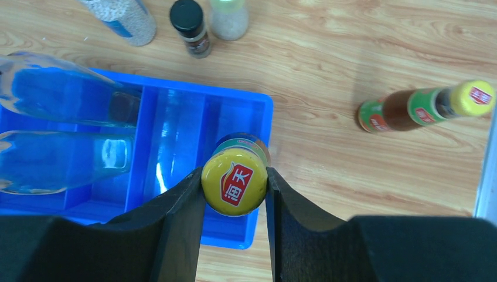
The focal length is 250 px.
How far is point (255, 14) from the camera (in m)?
0.404
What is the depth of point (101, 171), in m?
0.275
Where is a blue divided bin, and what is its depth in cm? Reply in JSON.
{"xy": [190, 113], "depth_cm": 39.5}
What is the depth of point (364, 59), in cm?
41.0
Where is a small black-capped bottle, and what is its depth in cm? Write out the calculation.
Position in the image: (185, 13)
Edge pixels: (178, 32), (205, 25)
Size in pixels = sqrt((205 - 178)**2 + (32 - 25)**2) = 28 px
True size ~ 3.5 cm
Distance from the camera = focal length * true size / size in pixels = 250 * 3.5 / 28 = 31.2 cm
